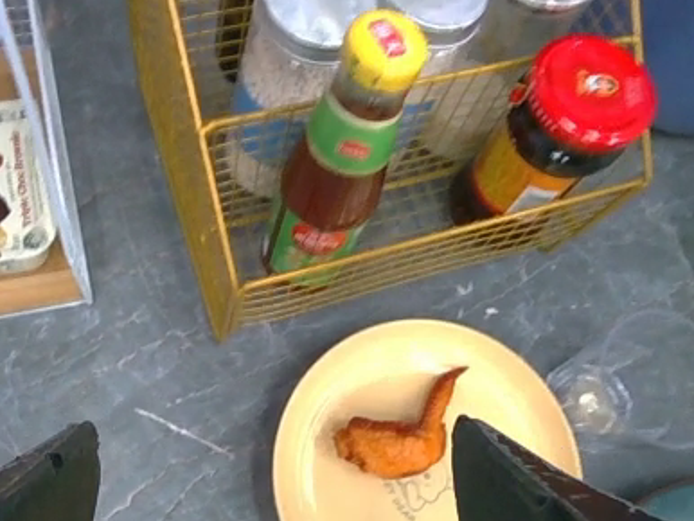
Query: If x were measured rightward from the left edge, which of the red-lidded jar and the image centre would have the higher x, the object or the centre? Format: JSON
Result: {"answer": "the object"}
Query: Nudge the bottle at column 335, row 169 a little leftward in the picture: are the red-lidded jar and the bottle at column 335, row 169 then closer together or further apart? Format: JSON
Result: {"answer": "further apart"}
